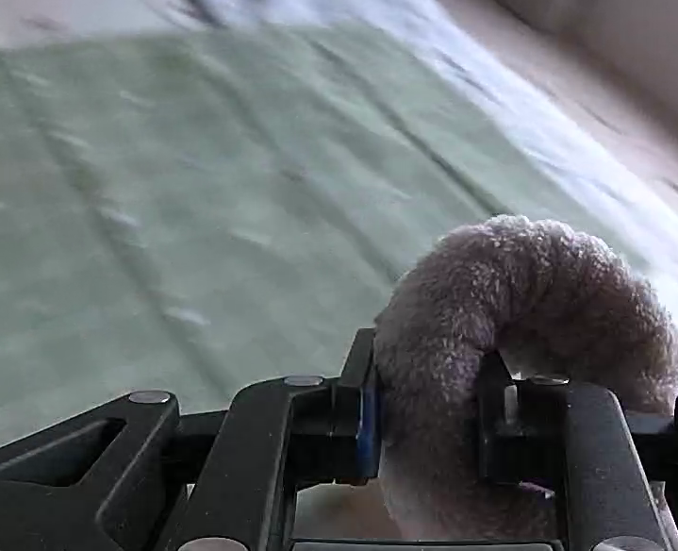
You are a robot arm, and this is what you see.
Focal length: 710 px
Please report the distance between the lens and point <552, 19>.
1721 millimetres
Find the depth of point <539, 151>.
878 millimetres
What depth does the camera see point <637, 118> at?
1531 millimetres
